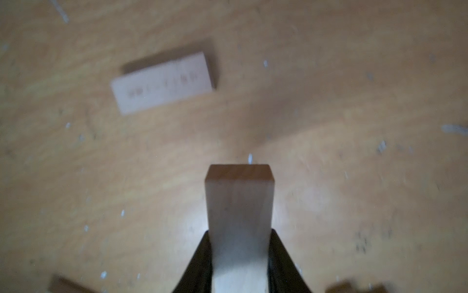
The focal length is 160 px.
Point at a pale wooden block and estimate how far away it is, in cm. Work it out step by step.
Position in the image: (178, 79)
Edge pixels: (115, 98), (208, 71)
Span in the image = √((208 − 115)² + (98 − 71)²) = 97 px
True span ≈ 7.3 cm
Distance = focal length × true span / span in the image = 160 × 7.3 / 97 = 12.0 cm
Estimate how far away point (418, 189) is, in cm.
13.8
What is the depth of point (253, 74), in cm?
12.4
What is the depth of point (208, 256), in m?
0.075
